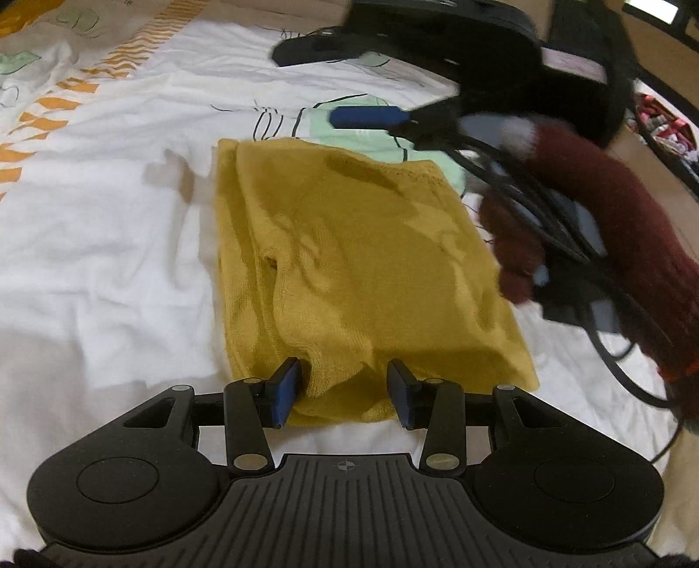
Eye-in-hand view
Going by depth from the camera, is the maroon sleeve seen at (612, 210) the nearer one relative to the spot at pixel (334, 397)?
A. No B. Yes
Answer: B
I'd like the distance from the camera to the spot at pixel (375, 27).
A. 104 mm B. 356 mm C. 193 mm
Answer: A
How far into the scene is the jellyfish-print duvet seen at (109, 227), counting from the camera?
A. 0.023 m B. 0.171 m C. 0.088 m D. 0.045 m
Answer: B
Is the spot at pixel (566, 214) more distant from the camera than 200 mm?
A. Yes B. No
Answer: B
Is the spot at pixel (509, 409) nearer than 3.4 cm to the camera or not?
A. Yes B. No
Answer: B
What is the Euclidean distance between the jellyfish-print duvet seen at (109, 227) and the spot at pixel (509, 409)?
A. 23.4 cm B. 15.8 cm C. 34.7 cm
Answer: A
